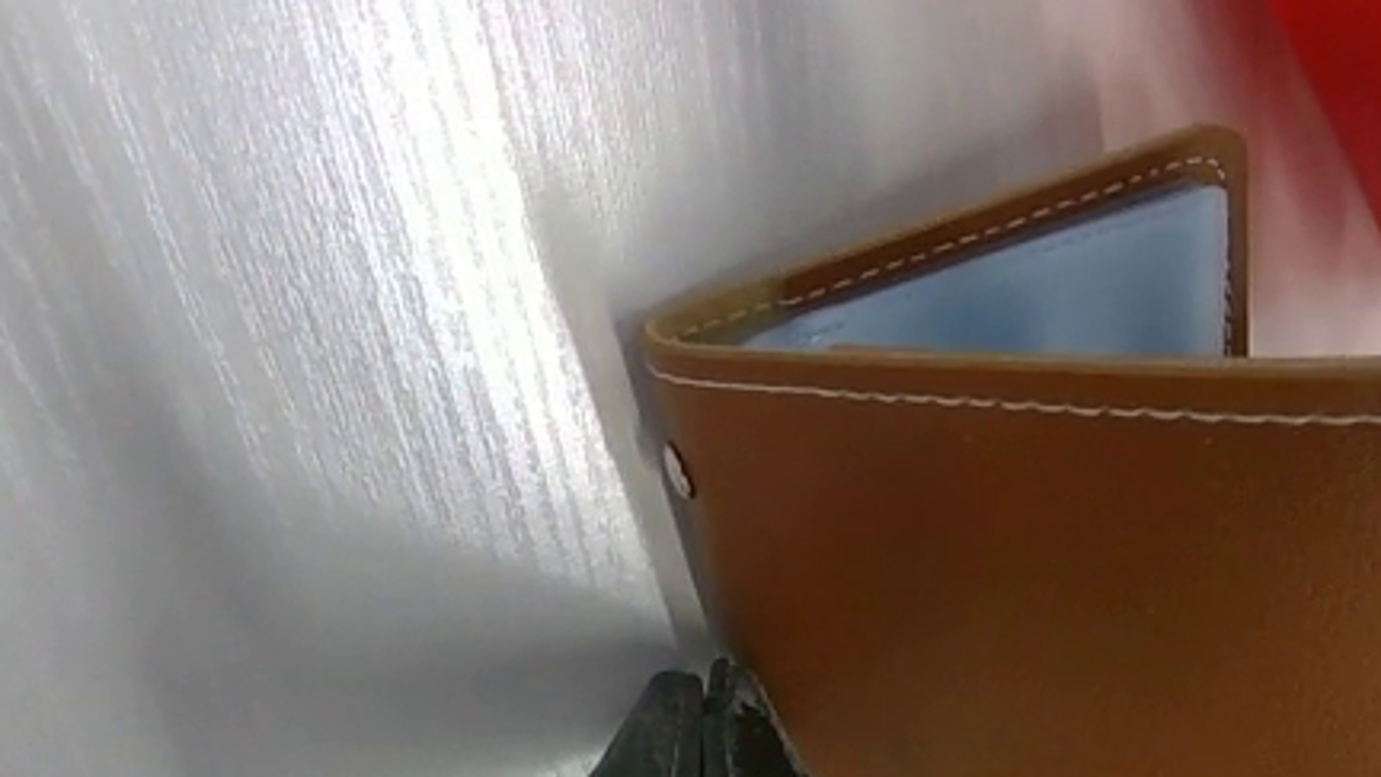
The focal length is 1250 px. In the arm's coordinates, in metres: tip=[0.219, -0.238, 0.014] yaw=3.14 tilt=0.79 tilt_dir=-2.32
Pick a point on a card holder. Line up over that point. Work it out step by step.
Card holder: pixel (1162, 634)
Spot straight below the gripper: (691, 691)
Gap right in the picture ≈ 0.010 m
Gap up in the picture ≈ 0.024 m
Picture right, in the arm's axes = (cos(yaw), sin(yaw)) = (cos(3.14), sin(3.14)) = (-1.000, 0.002)
Picture up, in the arm's axes = (-sin(yaw), cos(yaw)) = (-0.002, -1.000)
Move = gap right * picture right + gap up * picture up = 0.010 * (-1.000, 0.002) + 0.024 * (-0.002, -1.000) = (-0.010, -0.024) m
New position = tip + move = (0.219, -0.238) + (-0.010, -0.024) = (0.209, -0.262) m
Distance to move = sqrt((-0.010)^2 + (-0.024)^2) = 0.026 m
Already lined up (within 0.02 m)? 0.026 >= 0.02, so no
